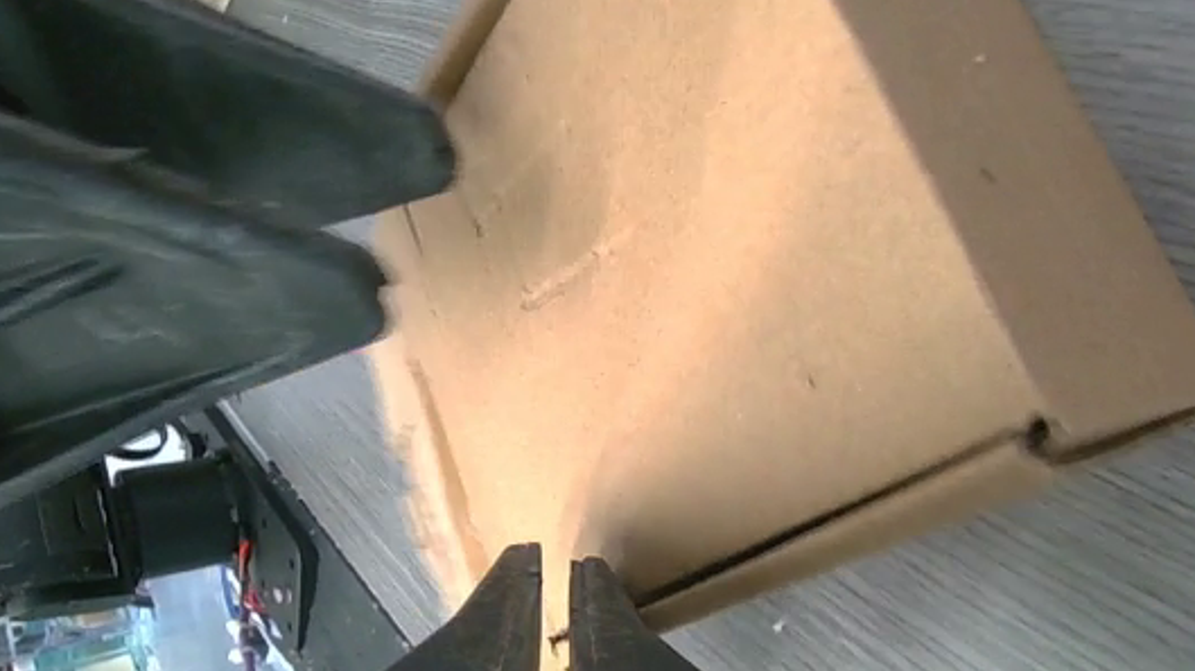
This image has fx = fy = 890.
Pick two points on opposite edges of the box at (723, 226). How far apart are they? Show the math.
Real size ≈ 14.9 cm
Edge pixels: (376, 356), (1071, 97)
Apparent size = √((1071 − 376)² + (356 − 97)²) = 742 px
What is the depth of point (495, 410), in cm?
17.3
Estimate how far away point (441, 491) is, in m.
0.198
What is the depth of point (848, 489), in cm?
10.8
